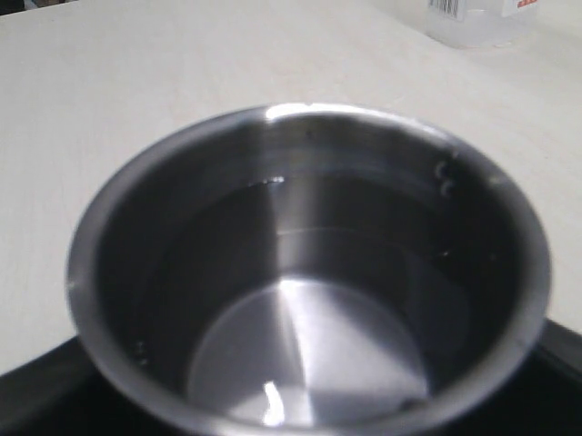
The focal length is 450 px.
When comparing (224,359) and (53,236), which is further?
(53,236)

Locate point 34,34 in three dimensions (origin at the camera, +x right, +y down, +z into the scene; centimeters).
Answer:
(-22.6, -14.6, 39.9)

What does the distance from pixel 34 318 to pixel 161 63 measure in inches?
8.53

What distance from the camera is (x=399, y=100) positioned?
0.855 ft

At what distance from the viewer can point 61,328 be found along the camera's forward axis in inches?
6.39

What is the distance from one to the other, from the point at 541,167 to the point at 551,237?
0.146 feet

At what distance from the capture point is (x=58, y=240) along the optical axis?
0.20 metres

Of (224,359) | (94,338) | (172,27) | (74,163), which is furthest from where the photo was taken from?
(172,27)

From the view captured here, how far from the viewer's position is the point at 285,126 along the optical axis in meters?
0.10

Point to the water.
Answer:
[309, 300]

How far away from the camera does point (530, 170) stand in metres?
0.20

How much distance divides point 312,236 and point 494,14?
0.24 meters

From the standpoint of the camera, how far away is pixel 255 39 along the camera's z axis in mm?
346

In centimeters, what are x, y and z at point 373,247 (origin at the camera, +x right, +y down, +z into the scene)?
(2.2, 1.3, 11.7)

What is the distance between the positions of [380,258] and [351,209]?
0.01 m

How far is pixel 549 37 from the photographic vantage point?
305mm

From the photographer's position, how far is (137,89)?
11.83 inches

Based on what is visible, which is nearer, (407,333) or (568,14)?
(407,333)
